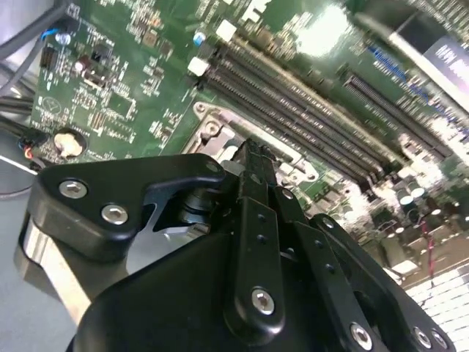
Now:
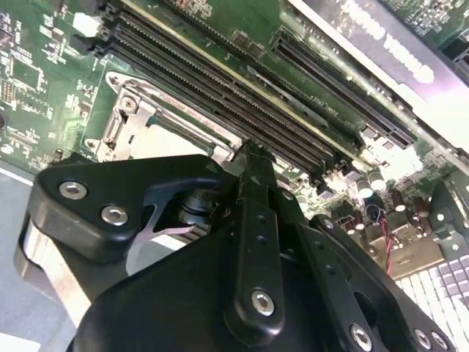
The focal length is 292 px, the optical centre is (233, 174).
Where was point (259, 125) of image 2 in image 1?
[320, 144]
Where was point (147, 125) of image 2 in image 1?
[224, 147]
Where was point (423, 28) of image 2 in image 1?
hidden
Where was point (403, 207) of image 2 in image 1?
[438, 211]
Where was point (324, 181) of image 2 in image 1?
[373, 191]
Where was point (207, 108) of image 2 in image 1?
[279, 132]
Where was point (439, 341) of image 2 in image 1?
on the gripper
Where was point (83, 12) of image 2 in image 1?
[197, 56]
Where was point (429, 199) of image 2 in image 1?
[457, 204]
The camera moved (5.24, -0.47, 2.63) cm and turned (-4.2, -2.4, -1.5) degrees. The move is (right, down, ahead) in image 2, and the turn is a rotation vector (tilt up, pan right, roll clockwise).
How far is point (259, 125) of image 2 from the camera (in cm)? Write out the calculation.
Match in image 1: (320, 144)
Lens distortion: small
Corrected for the turn = (320, 144) rotated by (4.2, 2.4, 1.5) degrees = (336, 124)
Disparity in x = 336 − 259 = 77 px
Pixels from centre = 336 − 233 = 103 px
Depth = (focal length × move right − pixels from centre × move ahead) ÷ disparity = (292 × 5.24 − 103 × 2.63) ÷ 77 = (1530.08 − 270.89) ÷ 77 = 1259.19 ÷ 77 = 16.4 cm
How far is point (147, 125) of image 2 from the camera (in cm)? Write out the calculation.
Match in image 1: (224, 147)
Lens distortion: small
Corrected for the turn = (224, 147) rotated by (4.2, 2.4, 1.5) degrees = (237, 125)
Disparity in x = 237 − 147 = 90 px
Pixels from centre = 237 − 233 = 4 px
Depth = (focal length × move right − pixels from centre × move ahead) ÷ disparity = (292 × 5.24 − 4 × 2.63) ÷ 90 = (1530.08 − 10.52) ÷ 90 = 1519.56 ÷ 90 = 16.9 cm
